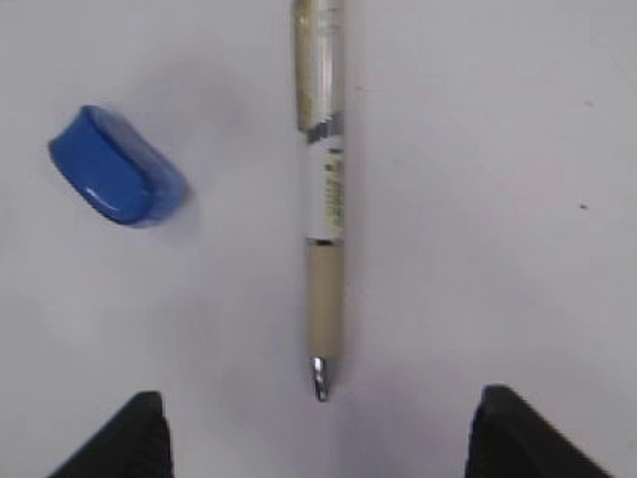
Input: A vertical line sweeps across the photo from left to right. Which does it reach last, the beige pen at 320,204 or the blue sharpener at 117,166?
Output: the beige pen
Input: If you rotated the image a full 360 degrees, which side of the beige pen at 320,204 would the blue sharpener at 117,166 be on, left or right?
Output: left
